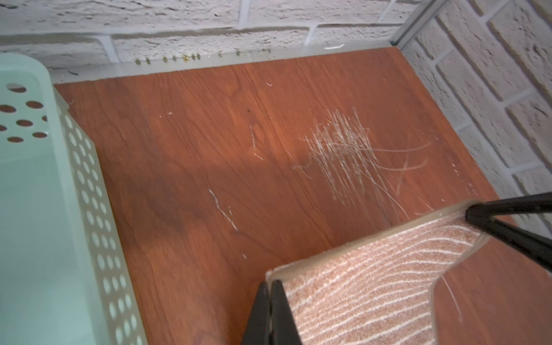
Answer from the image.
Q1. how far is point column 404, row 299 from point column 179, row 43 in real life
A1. 39.0 centimetres

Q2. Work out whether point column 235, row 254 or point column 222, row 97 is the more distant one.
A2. Point column 222, row 97

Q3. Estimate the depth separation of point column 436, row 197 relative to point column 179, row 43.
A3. 5.7 centimetres

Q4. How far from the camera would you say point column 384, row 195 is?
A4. 27.9 centimetres

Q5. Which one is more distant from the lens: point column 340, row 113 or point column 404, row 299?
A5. Point column 340, row 113

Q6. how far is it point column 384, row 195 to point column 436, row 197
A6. 10.6 centimetres

